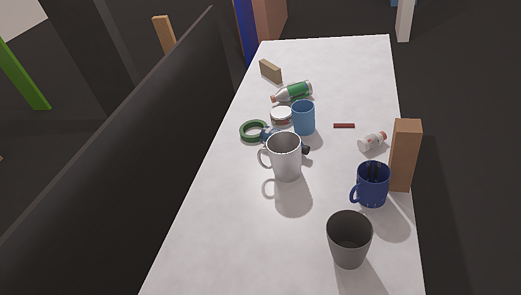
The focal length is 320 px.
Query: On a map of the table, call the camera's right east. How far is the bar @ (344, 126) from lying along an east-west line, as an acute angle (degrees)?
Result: 11
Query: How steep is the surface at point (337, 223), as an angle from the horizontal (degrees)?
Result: 84
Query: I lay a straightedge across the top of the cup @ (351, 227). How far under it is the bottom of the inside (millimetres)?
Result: 109
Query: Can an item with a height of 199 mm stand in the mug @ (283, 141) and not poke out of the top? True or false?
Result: false
